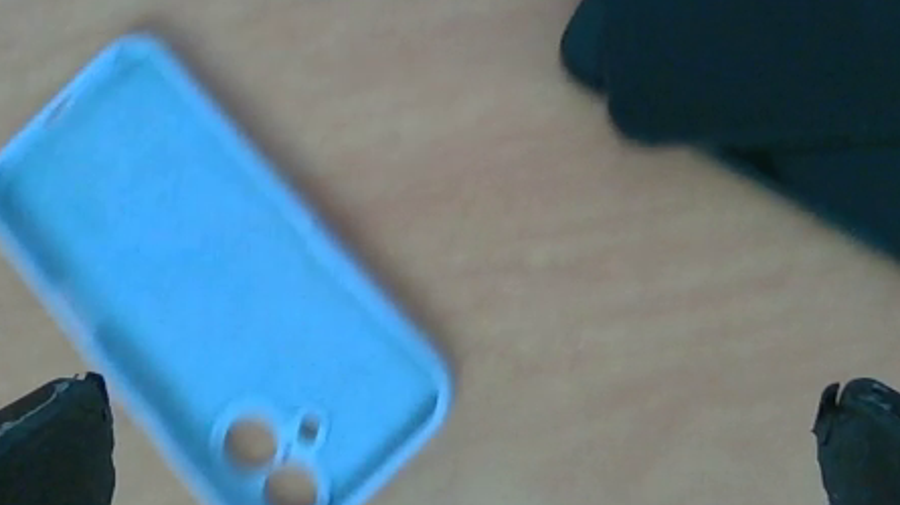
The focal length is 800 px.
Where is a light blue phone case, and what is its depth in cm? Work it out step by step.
Position in the image: (195, 279)
Edge pixels: (39, 115), (375, 490)
Size in pixels = √((375 - 39)² + (490 - 115)²) = 504 px
Physical size ≈ 15.5 cm
Distance from the camera = focal length · physical size / size in pixels = 800 · 15.5 / 504 = 24.6 cm
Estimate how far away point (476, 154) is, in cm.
23.2
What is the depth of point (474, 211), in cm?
23.0
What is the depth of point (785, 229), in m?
0.216
